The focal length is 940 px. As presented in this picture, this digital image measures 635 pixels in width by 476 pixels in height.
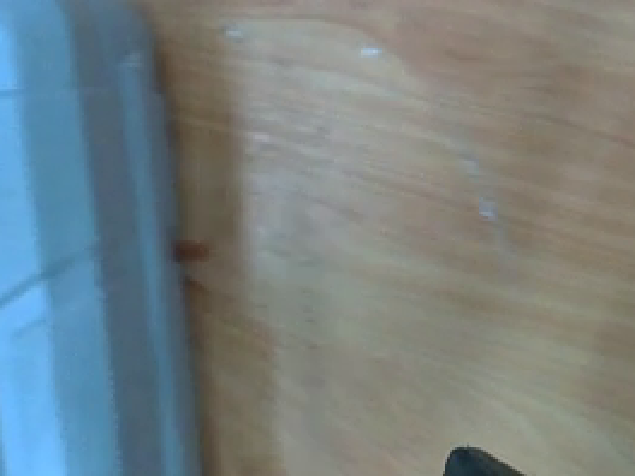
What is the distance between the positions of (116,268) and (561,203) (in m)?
0.088

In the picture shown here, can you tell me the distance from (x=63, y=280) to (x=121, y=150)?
2.8cm

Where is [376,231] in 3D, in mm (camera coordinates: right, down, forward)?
(12, -1, 201)

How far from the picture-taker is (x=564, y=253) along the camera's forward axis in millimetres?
192

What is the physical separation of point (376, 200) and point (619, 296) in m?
0.051

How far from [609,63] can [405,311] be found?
0.201 ft

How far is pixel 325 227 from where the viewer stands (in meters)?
0.204

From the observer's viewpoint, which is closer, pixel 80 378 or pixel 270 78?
pixel 80 378

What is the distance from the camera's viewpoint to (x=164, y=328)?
19.0 cm

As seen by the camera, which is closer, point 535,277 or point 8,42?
point 8,42

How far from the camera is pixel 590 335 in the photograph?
0.192 meters

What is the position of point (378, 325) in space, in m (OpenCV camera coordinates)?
(0.013, 0.019, 0.203)

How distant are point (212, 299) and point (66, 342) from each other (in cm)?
4.8

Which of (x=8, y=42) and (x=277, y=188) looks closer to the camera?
(x=8, y=42)

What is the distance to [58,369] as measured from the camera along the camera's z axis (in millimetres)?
171

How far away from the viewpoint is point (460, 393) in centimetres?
20.0

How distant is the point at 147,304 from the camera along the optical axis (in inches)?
7.38

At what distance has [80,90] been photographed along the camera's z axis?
6.78 inches

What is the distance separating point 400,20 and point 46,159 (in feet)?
0.249

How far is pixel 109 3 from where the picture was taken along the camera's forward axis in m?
0.185

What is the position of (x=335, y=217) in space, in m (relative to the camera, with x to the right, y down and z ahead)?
(0.003, -0.004, 0.203)
